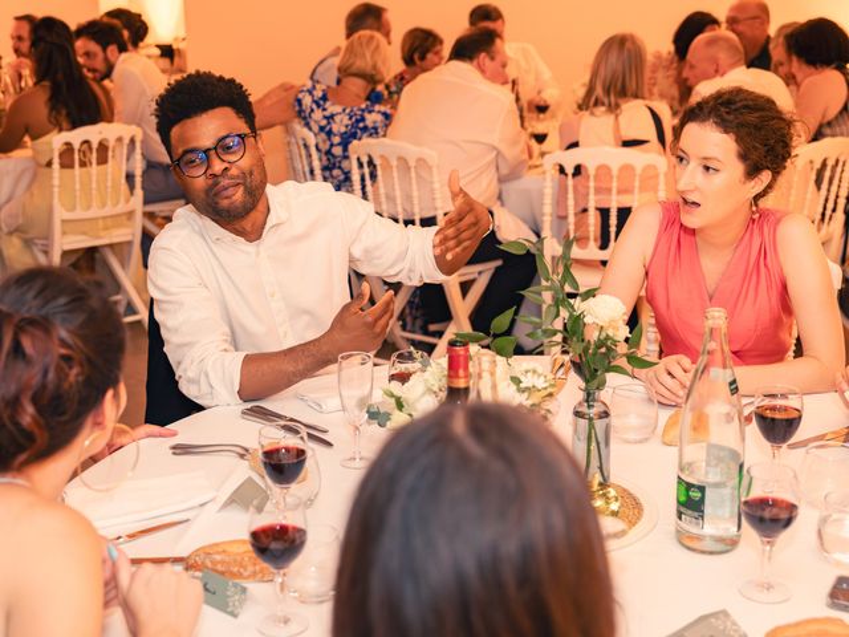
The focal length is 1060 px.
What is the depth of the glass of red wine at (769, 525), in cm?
132.6
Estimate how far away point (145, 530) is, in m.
1.526
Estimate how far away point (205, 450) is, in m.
1.803
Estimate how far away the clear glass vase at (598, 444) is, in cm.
156.5
